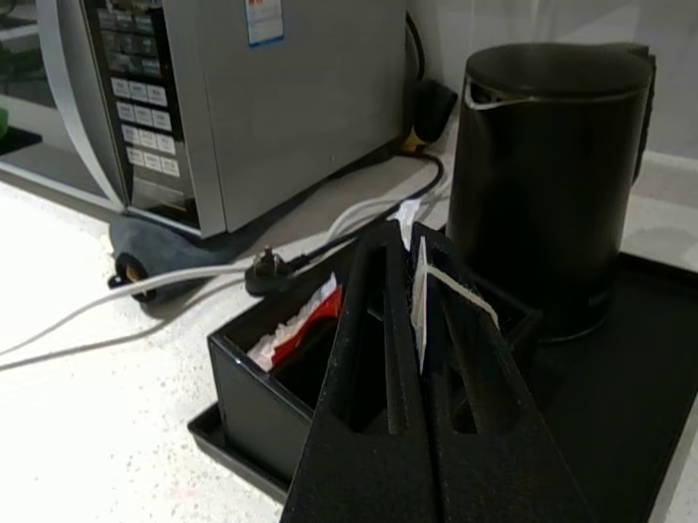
Which sits further from the lens, point (635, 133) or the open compartment box at pixel (276, 382)?
=> point (635, 133)
Which object has the greater depth, point (300, 329) or the black tray at pixel (682, 372)?
=> the black tray at pixel (682, 372)
What is the direct line distance between the kettle at pixel (551, 184) and the black tray at pixel (682, 372) (cm)?
=> approx. 15.6 centimetres
Work out how far the kettle at pixel (551, 184) is from the camera's viewpoint. Measure in cm.
=> approx. 38.3 centimetres
Answer this for the image: point (35, 453) closer to the camera than point (249, 25)?
=> yes
Please identify which of point (583, 216) and the microwave at pixel (276, 71) is nearest the camera.
=> point (583, 216)
